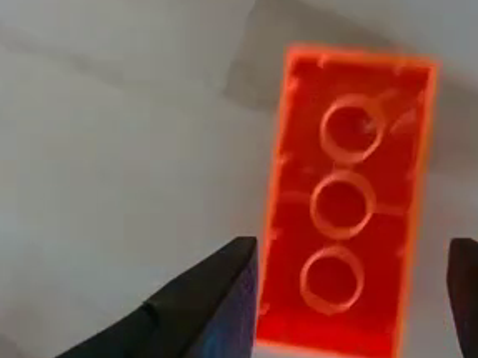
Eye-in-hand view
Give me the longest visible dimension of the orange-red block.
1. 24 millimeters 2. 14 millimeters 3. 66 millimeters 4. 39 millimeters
3
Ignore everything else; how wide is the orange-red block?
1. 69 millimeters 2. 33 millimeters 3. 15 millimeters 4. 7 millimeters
2
